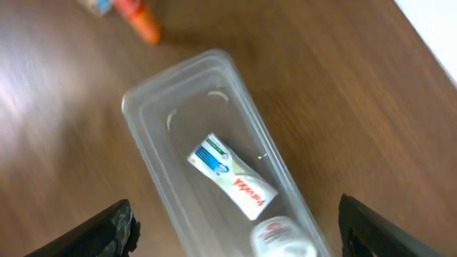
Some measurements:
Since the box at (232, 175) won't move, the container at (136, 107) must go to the right in the image to meet it.
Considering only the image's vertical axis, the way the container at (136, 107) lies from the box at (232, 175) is up.
